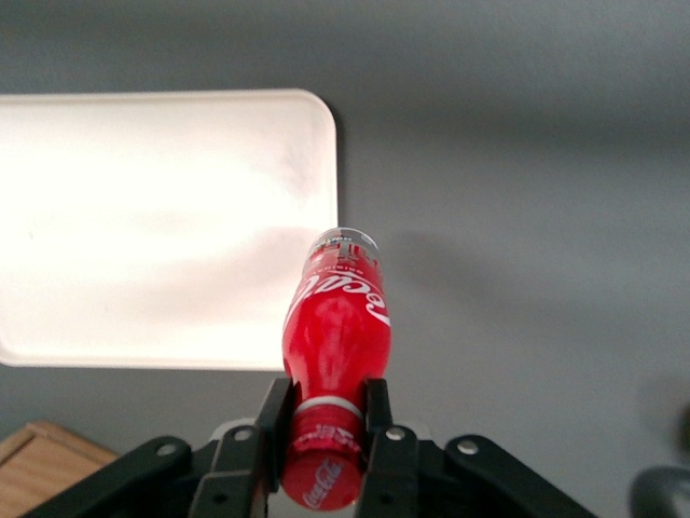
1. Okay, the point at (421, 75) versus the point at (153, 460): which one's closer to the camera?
point at (153, 460)
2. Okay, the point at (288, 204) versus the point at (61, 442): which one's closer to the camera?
point at (288, 204)
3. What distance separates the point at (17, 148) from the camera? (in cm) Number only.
39.1
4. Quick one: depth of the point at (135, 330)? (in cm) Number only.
43.2
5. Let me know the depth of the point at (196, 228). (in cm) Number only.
40.3
